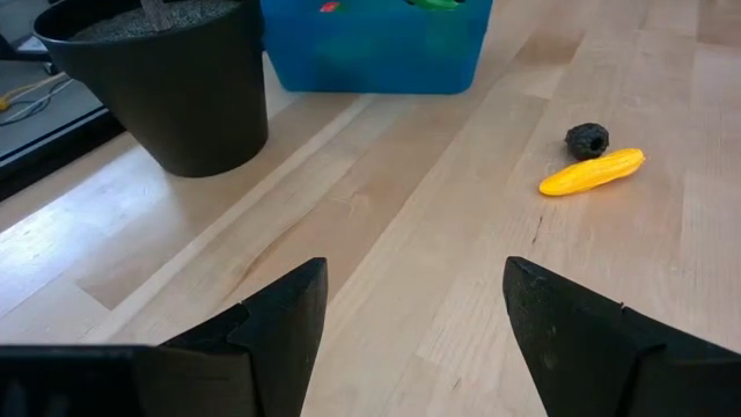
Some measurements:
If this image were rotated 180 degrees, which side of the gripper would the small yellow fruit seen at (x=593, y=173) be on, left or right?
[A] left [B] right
A
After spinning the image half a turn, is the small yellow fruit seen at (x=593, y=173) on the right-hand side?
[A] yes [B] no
B
